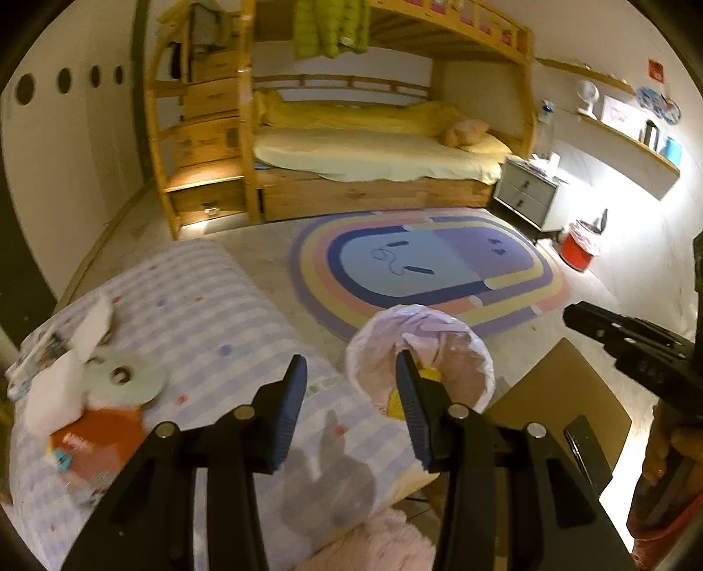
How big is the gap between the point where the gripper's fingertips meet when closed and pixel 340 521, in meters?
0.127

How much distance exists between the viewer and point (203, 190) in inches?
46.37

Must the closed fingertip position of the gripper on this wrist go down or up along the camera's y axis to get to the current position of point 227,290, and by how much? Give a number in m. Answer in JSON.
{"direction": "up", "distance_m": 0.044}

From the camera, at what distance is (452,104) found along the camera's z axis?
203.8 centimetres

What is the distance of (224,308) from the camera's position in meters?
0.296

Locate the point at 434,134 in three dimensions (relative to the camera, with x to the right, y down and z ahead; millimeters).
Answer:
(747, -1448, 2006)

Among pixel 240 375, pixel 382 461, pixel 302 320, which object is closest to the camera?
pixel 382 461

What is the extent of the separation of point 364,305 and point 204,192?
102.8 cm

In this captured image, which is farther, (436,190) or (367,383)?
(436,190)

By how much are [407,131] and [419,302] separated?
5.919 feet

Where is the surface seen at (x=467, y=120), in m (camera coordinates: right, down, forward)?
(0.885, -1.342, 1.595)

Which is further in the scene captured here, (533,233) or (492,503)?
(533,233)

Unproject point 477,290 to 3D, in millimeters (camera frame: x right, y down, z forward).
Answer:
(513, -30, 1010)

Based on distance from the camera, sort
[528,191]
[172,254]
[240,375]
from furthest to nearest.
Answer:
[528,191], [172,254], [240,375]

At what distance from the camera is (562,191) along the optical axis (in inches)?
44.22

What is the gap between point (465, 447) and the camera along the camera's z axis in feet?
0.198

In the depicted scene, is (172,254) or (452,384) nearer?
(172,254)

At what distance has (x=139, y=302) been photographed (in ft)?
0.944

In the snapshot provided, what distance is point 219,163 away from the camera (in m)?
1.226

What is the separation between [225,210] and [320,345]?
991 millimetres

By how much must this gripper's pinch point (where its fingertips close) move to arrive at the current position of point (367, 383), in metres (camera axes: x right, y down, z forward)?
(0.034, 0.140, 0.402)

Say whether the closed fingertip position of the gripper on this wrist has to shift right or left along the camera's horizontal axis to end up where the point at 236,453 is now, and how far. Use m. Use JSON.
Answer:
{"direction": "left", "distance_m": 0.027}

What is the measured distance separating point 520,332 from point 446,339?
555mm

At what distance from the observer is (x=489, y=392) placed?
38.9 centimetres

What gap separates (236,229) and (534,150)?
2.061 metres

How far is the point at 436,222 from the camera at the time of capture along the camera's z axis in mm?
1398

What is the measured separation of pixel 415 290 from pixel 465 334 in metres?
0.509
